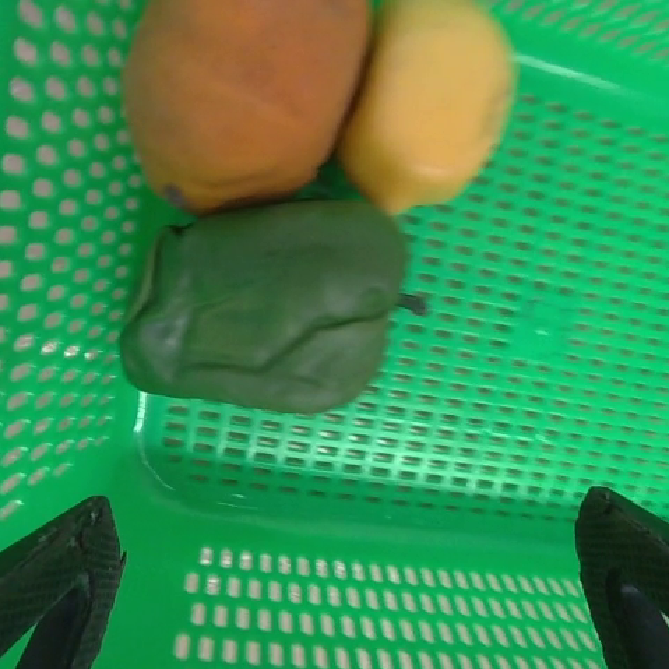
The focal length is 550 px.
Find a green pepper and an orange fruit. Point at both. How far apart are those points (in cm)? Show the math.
Green pepper: at (267, 307), depth ≈ 14.7 cm
Orange fruit: at (245, 91), depth ≈ 12.7 cm
Difference in the image plane ≈ 5.0 cm
Depth difference = 14.7 - 12.7 = 2.0 cm
Total distance = sqrt(difference in the image plane^2 + depth difference^2) = sqrt(5.0^2 + 2.0^2) = 5.4 cm
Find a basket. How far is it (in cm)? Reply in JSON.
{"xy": [569, 419], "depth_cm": 23.2}
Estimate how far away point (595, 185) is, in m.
0.214
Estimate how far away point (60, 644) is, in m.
0.078
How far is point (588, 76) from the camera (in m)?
0.200
